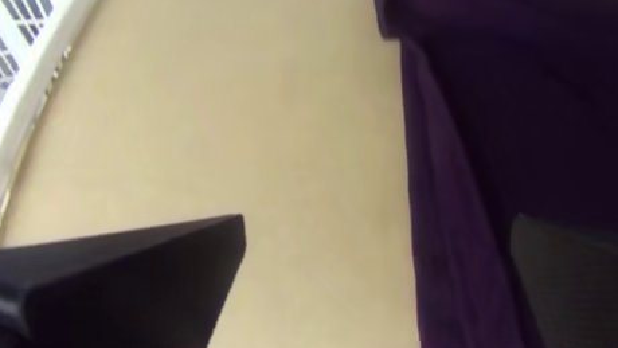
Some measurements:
Give me the depth of the point at [59, 86]. Answer in meters. A rough figure will do. -> 0.28
I'd like the distance from the camera to the point at [234, 8]. Answer in meters. A rough figure will do. -> 0.31
Determine the distance from the point at [581, 200] to the point at [144, 94]. Answer in meters. A rough figure will do. -> 0.26
Is the point at [581, 200] less than 0.5 m away from where the picture was taken? -> yes
Is the point at [263, 332] more than 0.1 m from where the picture was taken? -> yes
Can you estimate how far the point at [263, 332] is from the point at [370, 90] (meters)? A rough figure will do. -> 0.15
does the point at [144, 94] sit further than 0.65 m away from the lens -> no
